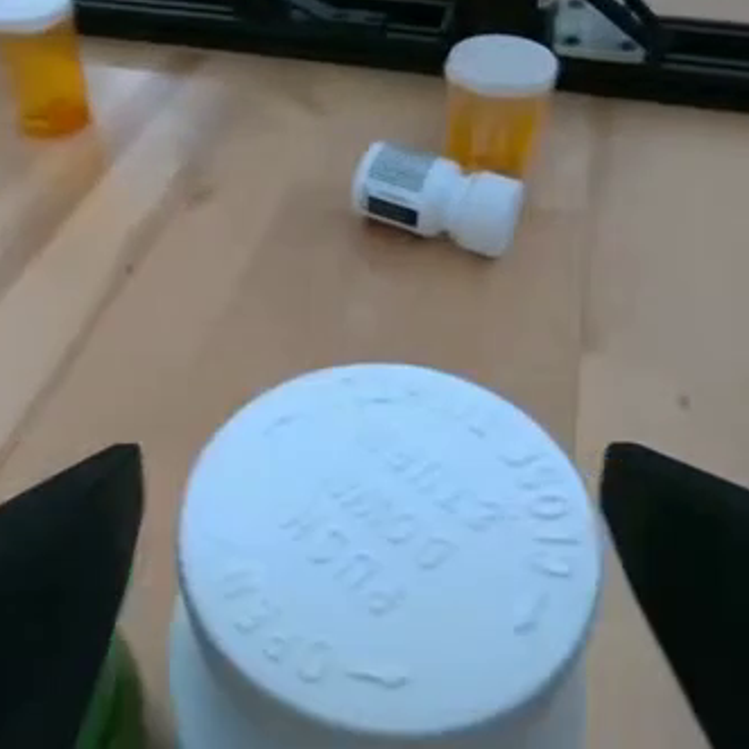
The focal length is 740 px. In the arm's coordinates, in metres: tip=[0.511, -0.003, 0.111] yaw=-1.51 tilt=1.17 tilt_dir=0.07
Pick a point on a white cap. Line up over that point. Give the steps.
White cap: pixel (501, 66)
Going straight down, the gripper lands at: (371, 470)
Error right in the image ≈ 0.071 m
Error up in the image ≈ 0.236 m
Image right, in the arm's axes = (cos(yaw), sin(yaw)) = (cos(-1.51), sin(-1.51)) = (0.061, -0.998)
Image up, in the arm's axes = (-sin(yaw), cos(yaw)) = (0.998, 0.061)
Move = error right × image right + error up × image up = 0.071 × (0.061, -0.998) + 0.236 × (0.998, 0.061) = (0.240, -0.056) m
Target = tip + move = (0.511, -0.003) + (0.240, -0.056) = (0.751, -0.059) m
Length of the move = √(0.240² + (-0.056)²) = 0.246 m
Lined up to begin with (within 0.02 m)? 0.246 ≥ 0.02, so no
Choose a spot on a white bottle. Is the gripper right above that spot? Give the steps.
White bottle: pixel (415, 193)
Going straight down, the gripper lands at: (371, 470)
Error right in the image ≈ 0.034 m
Error up in the image ≈ 0.201 m
Image right, in the arm's axes = (cos(yaw), sin(yaw)) = (cos(-1.51), sin(-1.51)) = (0.061, -0.998)
Image up, in the arm's axes = (-sin(yaw), cos(yaw)) = (0.998, 0.061)
Move = error right × image right + error up × image up = 0.034 × (0.061, -0.998) + 0.201 × (0.998, 0.061) = (0.203, -0.022) m
Target = tip + move = (0.511, -0.003) + (0.203, -0.022) = (0.714, -0.025) m
Length of the move = √(0.203² + (-0.022)²) = 0.204 m
Lined up (within 0.02 m)? 0.204 ≥ 0.02, so no
